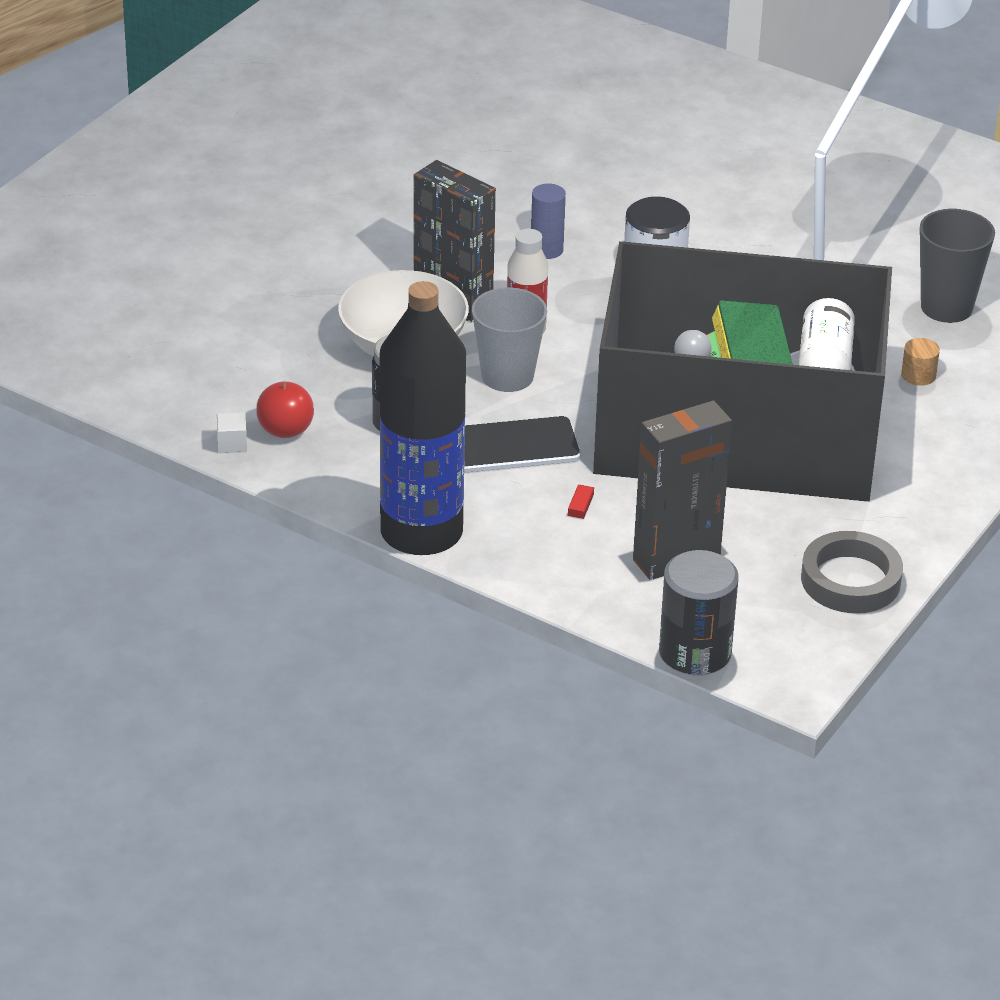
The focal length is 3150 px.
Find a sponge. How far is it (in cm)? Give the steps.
Location: (751, 332)
Edge pixels: (714, 328), (784, 334)
Size in the image = √((784 − 714)² + (334 − 328)²) = 70 px
Physical size ≈ 7.6 cm
Distance = focal length × physical size / size in the image = 3150 × 7.6 / 70 = 342.0 cm
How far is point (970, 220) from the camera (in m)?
3.640
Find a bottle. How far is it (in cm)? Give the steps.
Location: (422, 428)
Edge pixels: (380, 418), (464, 418)
Size in the image = 464 − 380 = 84 px
Physical size ≈ 8.6 cm
Distance = focal length × physical size / size in the image = 3150 × 8.6 / 84 = 322.5 cm
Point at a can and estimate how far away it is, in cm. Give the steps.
Location: (698, 612)
Edge pixels: (692, 674), (703, 550)
Size in the image = √((703 − 692)² + (674 − 550)²) = 124 px
Physical size ≈ 12.6 cm
Distance = focal length × physical size / size in the image = 3150 × 12.6 / 124 = 320.1 cm
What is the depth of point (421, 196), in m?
3.580
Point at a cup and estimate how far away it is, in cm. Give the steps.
Location: (953, 262)
Edge pixels: (957, 209), (957, 321)
Size in the image = 321 − 209 = 112 px
Physical size ≈ 12.9 cm
Distance = focal length × physical size / size in the image = 3150 × 12.9 / 112 = 362.8 cm
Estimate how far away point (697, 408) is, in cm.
321.6
